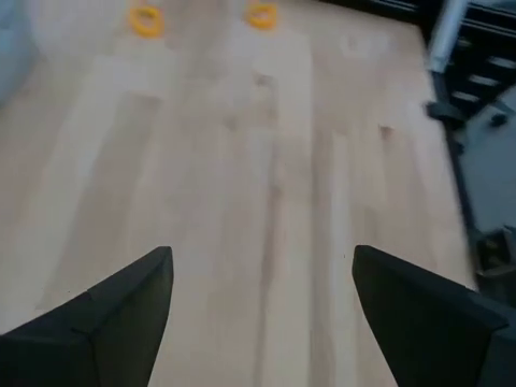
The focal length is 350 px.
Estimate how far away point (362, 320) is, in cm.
32.7
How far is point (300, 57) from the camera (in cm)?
49.1
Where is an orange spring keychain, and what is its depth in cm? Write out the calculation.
Location: (146, 22)
Edges: (128, 18), (162, 18)
Span in pixels = 162 - 128 = 34 px
Actual span ≈ 4.6 cm
Distance = focal length × actual span / span in pixels = 350 × 4.6 / 34 = 47.4 cm
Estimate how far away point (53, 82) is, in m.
0.399
